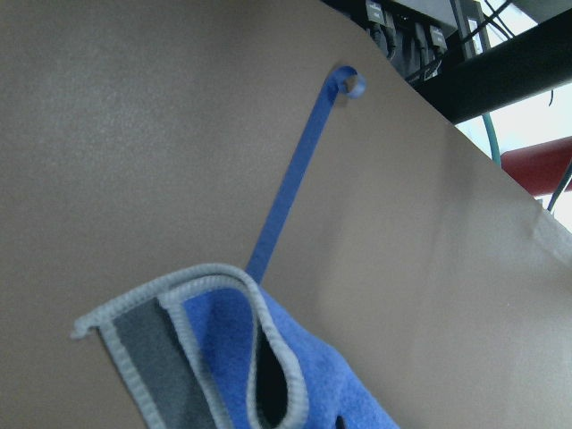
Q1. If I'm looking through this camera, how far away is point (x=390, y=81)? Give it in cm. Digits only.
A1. 26.4

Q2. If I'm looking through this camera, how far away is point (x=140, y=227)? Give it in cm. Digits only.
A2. 17.0

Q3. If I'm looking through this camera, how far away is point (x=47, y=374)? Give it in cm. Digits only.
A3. 14.7

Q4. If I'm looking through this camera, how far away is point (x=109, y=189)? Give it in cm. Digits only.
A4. 16.5

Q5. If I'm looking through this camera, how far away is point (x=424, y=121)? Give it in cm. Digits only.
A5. 27.8

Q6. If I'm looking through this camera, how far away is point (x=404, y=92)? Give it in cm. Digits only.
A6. 27.0

